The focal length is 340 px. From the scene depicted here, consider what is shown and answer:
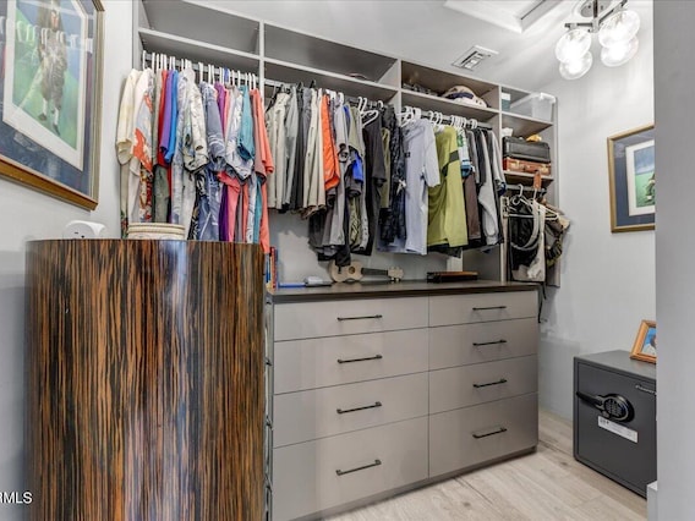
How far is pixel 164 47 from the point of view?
1.60 metres

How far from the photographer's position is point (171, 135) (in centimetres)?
139

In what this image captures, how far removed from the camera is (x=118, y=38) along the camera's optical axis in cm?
127

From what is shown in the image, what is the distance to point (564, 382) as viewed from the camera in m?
2.44

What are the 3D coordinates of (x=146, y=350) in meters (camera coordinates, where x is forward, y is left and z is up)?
(0.52, 0.31, -0.14)

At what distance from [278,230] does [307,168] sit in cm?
44

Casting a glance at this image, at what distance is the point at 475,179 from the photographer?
2011mm

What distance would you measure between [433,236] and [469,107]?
903 mm

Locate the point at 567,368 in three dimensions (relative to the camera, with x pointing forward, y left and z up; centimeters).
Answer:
(244, -152, -75)

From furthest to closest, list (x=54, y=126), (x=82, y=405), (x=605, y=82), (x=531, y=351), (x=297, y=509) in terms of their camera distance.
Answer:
(x=605, y=82), (x=531, y=351), (x=297, y=509), (x=54, y=126), (x=82, y=405)

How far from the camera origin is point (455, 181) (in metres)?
1.93

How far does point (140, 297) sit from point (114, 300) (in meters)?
0.04

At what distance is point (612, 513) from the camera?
1.48m

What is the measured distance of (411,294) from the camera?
5.08 ft

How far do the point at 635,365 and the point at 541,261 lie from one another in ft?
2.56

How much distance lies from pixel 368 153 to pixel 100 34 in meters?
1.19

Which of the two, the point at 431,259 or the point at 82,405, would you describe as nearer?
the point at 82,405

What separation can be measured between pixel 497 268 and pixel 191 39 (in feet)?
7.37

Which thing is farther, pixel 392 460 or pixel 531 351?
pixel 531 351

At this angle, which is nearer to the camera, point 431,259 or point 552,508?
point 552,508

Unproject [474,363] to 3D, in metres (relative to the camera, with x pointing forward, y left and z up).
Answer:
(1.71, -0.62, -0.51)

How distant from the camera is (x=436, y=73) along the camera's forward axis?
2159mm

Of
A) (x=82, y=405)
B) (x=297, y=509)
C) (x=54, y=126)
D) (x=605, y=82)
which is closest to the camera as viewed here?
(x=82, y=405)
